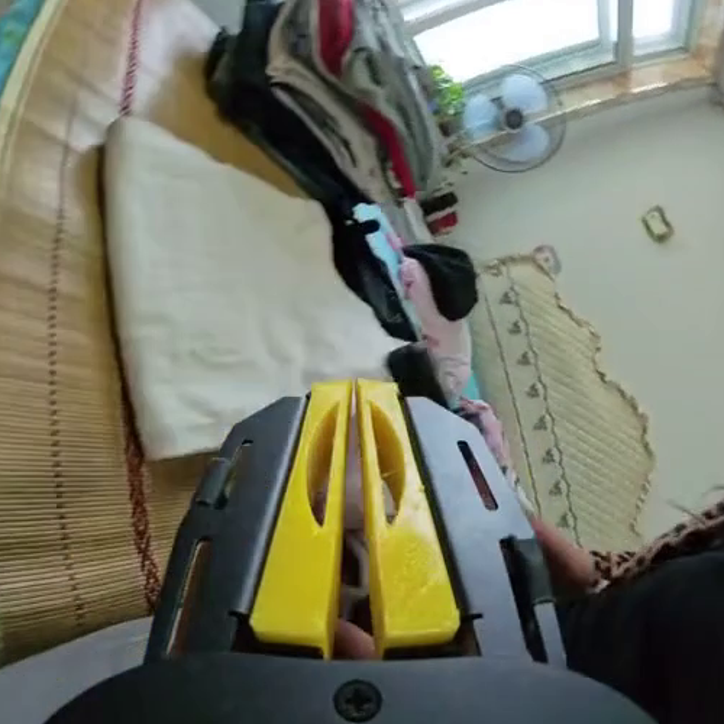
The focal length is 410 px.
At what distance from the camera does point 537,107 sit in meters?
2.43

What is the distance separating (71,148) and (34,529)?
364 mm

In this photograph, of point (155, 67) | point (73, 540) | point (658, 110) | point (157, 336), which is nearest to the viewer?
point (73, 540)

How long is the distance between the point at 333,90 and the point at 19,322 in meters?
0.64

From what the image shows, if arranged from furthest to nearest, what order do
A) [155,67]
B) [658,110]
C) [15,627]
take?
[658,110] > [155,67] > [15,627]

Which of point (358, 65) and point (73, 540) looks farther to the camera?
point (358, 65)

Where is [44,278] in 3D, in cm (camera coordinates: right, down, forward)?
(-26.4, -7.4, 27.5)

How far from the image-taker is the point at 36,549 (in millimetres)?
209

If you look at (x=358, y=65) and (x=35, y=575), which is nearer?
(x=35, y=575)

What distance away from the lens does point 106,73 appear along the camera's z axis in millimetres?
385

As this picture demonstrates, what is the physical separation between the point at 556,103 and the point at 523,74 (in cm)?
31.5

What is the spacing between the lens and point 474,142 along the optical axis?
2.62 metres

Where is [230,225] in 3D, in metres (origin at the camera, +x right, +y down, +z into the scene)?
(-0.169, -0.180, 0.500)

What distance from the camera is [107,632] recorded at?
224 millimetres

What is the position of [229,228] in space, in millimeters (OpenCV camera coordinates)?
(-169, -174, 495)

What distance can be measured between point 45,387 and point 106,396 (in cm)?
5.8

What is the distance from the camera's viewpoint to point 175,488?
1.131 feet

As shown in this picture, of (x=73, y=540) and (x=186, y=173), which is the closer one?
(x=73, y=540)

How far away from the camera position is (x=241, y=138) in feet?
2.18

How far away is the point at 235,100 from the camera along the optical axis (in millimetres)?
622

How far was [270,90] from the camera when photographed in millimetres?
607

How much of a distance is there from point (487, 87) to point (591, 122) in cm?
79.2

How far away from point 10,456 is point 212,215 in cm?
36.0
